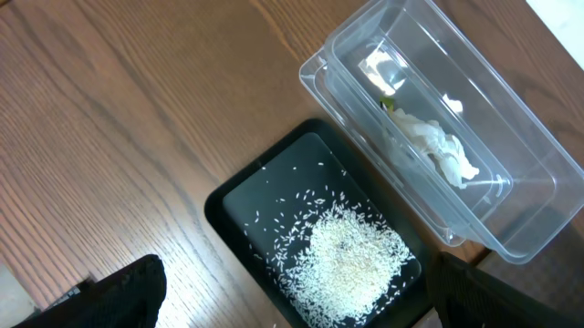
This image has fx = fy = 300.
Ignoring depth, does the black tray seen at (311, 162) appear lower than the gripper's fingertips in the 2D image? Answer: No.
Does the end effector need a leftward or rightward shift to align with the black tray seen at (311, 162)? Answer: Confirmed: right.
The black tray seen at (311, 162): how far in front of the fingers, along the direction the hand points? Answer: 0.290 m more.
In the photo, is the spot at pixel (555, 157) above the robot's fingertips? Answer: Yes.
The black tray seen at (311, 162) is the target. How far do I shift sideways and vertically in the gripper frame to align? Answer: Move the gripper 0.023 m to the right and 0.102 m down.
